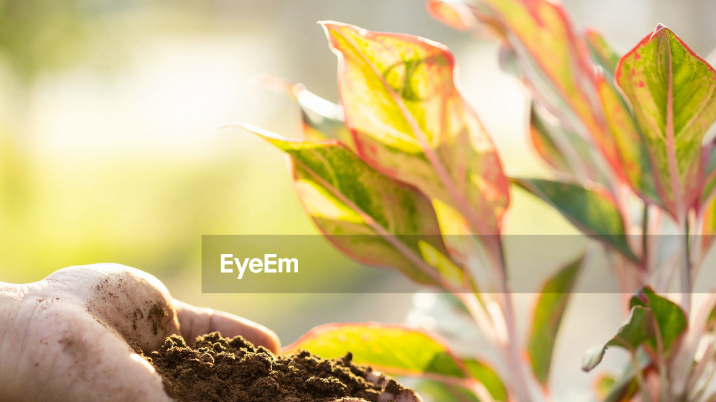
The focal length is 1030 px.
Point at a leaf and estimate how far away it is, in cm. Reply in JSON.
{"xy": [368, 212], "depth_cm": 43.3}
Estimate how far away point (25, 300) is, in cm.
39.7
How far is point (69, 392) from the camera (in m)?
0.377
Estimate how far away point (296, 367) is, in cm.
41.9
